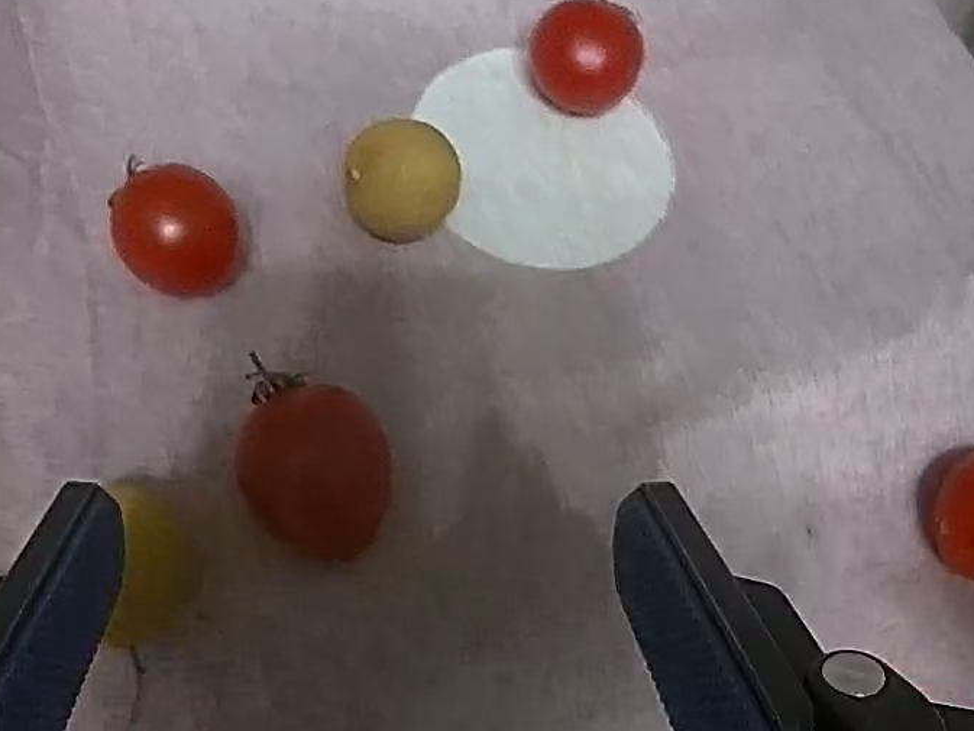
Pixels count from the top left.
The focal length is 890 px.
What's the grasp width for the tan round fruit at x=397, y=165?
0.026 m
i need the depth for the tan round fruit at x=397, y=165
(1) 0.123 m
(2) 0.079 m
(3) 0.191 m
(3)
